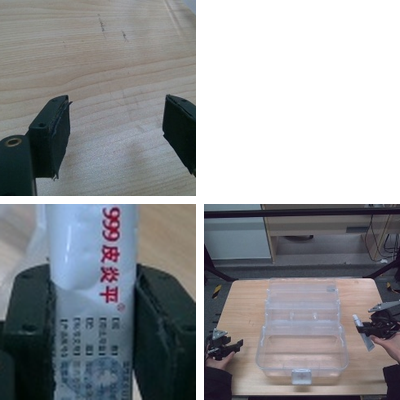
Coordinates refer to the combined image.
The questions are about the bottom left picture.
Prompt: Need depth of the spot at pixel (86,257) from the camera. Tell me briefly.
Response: 8.7 centimetres from the camera.

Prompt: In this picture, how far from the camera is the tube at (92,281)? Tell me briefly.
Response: The camera is 8.8 centimetres from the tube at (92,281).

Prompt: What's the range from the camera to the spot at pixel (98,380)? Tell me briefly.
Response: I'd estimate 9.2 centimetres.

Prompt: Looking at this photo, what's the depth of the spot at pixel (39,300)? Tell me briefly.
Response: It's roughly 8.5 centimetres from the lens.

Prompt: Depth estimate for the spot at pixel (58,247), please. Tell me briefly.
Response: I'd estimate 8.8 centimetres.

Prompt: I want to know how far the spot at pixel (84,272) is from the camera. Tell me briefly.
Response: Maybe 8.8 centimetres.

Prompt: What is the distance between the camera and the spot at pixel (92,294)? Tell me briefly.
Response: About 8.9 centimetres from the camera.

